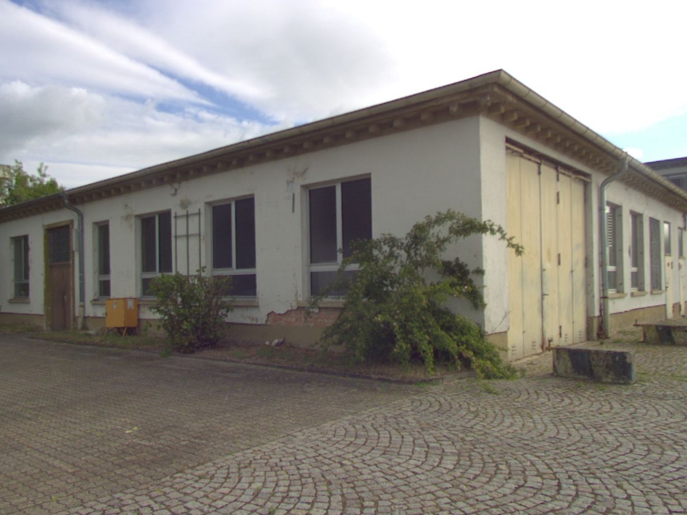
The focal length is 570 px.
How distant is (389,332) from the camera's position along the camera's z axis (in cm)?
844

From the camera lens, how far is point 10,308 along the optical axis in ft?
64.0

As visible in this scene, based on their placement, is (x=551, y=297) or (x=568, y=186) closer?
(x=551, y=297)

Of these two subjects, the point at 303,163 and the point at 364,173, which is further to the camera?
the point at 303,163

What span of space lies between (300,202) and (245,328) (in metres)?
2.94

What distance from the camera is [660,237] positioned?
19396 mm

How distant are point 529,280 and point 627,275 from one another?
21.5 feet

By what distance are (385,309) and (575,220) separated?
663cm

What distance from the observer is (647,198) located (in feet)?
58.1

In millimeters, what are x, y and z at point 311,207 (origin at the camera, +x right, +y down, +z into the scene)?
(-634, -944, 11079)

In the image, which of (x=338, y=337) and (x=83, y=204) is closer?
(x=338, y=337)

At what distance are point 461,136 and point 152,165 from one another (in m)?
7.43

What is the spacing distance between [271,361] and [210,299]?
81.0 inches

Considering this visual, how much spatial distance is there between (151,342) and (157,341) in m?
0.62

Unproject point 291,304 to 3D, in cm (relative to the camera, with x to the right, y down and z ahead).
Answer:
(-103, 90, 1106)

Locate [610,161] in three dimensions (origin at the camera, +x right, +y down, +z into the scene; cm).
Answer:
(607, -214, 1367)

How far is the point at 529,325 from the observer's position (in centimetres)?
1036

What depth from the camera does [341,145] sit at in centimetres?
1041

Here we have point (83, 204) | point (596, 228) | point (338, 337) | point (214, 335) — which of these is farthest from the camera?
point (83, 204)

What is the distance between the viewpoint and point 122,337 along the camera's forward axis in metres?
14.4

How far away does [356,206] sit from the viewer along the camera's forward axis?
18.0 metres

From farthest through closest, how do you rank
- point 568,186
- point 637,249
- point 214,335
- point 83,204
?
1. point 637,249
2. point 83,204
3. point 568,186
4. point 214,335

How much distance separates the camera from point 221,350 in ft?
35.7
